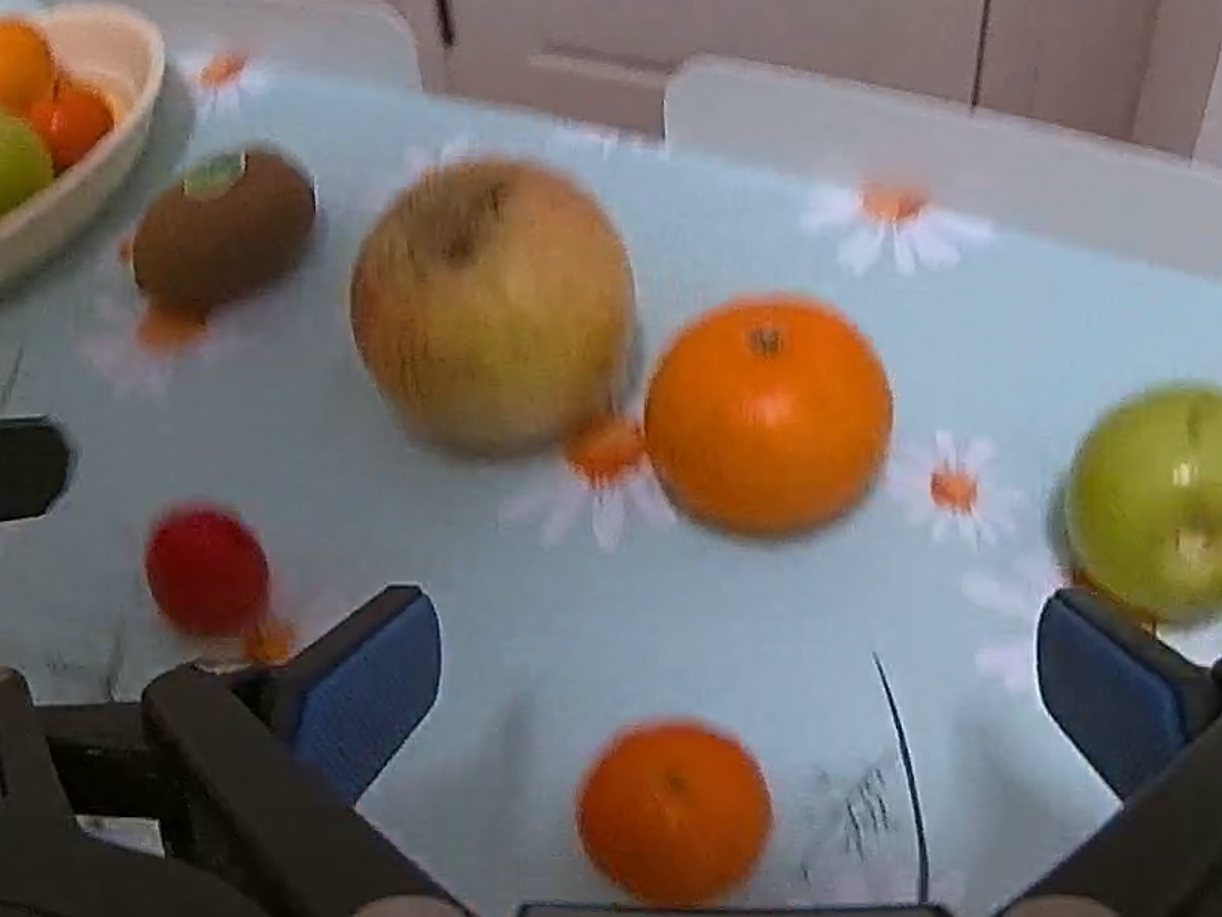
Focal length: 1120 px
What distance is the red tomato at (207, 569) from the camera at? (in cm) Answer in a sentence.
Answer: Relative to the camera, the red tomato at (207, 569) sits at a depth of 22.8 cm.
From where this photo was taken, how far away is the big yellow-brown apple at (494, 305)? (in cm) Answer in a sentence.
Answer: From where the picture was taken, the big yellow-brown apple at (494, 305) is about 24.8 cm away.
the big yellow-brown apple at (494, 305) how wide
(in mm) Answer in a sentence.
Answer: Edge to edge, the big yellow-brown apple at (494, 305) spans 70 mm.
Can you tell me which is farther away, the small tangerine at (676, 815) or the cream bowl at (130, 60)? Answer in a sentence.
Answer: Between the cream bowl at (130, 60) and the small tangerine at (676, 815), the one that lies farther from the camera is the cream bowl.
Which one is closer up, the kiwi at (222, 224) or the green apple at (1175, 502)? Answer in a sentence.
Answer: Between the green apple at (1175, 502) and the kiwi at (222, 224), the nearer to the camera turns out to be the green apple.
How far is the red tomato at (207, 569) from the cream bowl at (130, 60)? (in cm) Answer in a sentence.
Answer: A straight line from the red tomato at (207, 569) to the cream bowl at (130, 60) would be 27.9 cm long.
